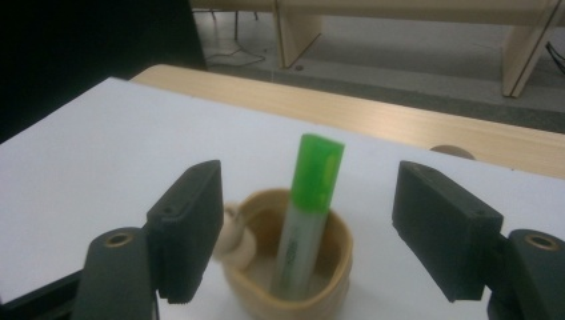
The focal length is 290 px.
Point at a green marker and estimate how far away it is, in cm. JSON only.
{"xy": [320, 152], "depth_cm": 15.1}
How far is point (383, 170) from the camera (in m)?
0.294
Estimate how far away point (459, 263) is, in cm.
6.8
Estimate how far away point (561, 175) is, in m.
0.290
